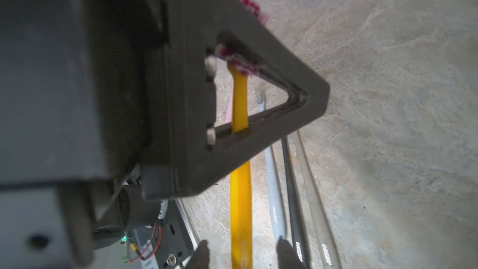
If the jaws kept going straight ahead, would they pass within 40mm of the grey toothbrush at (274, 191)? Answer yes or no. No.
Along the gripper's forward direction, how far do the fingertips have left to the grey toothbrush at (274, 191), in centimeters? The grey toothbrush at (274, 191) is 11.3cm ahead.
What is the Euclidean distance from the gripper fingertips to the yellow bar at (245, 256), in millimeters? Approximately 12mm.
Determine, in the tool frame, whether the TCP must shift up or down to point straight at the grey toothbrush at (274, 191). You'd move down.
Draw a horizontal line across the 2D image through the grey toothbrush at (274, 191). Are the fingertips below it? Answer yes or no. Yes.
